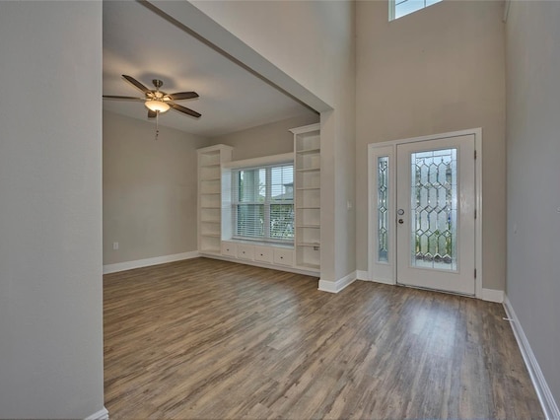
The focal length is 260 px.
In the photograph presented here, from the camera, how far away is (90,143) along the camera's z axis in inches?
49.6

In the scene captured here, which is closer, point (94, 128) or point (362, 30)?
point (94, 128)

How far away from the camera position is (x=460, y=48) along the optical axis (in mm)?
3377

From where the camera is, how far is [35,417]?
110 centimetres

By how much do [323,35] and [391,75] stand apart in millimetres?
1226

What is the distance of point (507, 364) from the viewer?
74.9 inches

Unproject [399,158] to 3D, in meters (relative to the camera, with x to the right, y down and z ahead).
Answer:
(1.68, -0.73, 3.72)

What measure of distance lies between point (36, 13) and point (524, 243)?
11.1ft

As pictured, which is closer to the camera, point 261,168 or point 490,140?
point 490,140

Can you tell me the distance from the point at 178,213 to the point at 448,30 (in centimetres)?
543

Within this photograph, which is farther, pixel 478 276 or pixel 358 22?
pixel 358 22

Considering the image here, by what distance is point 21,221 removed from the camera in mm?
1064

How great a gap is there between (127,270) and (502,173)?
571 cm

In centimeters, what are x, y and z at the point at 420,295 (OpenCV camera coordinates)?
(178, 108, 335)

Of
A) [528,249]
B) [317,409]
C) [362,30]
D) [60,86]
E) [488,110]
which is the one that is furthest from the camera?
[362,30]

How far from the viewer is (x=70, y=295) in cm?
120

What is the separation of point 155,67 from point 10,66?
7.89 feet

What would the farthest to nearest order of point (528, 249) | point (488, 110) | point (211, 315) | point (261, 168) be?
point (261, 168)
point (488, 110)
point (211, 315)
point (528, 249)

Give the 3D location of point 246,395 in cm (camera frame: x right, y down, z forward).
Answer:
(-20, 111, 156)

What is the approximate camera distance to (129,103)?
13.5ft

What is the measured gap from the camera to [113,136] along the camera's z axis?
4530 mm

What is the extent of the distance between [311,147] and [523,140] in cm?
282

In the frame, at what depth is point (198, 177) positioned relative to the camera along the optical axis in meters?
5.96
